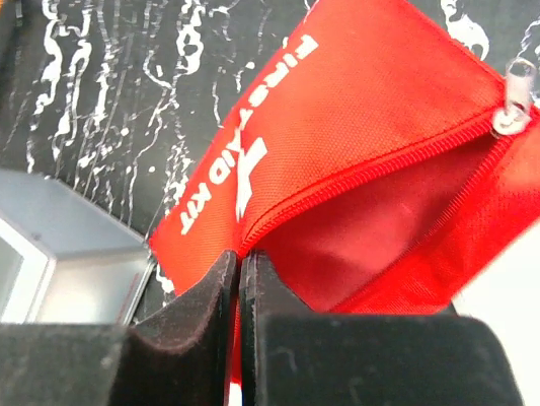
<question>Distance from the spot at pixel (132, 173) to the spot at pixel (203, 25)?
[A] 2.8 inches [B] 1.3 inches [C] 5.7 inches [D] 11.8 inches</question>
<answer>C</answer>
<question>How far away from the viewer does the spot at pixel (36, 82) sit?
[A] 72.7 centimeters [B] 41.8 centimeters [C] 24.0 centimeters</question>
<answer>B</answer>
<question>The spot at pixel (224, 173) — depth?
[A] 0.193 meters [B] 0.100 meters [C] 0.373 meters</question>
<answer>A</answer>
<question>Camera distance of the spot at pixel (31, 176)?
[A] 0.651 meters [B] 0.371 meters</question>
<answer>B</answer>
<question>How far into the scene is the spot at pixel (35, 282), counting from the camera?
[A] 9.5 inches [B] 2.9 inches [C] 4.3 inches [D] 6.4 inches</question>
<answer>A</answer>
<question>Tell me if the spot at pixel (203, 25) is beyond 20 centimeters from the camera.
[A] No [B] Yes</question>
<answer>B</answer>
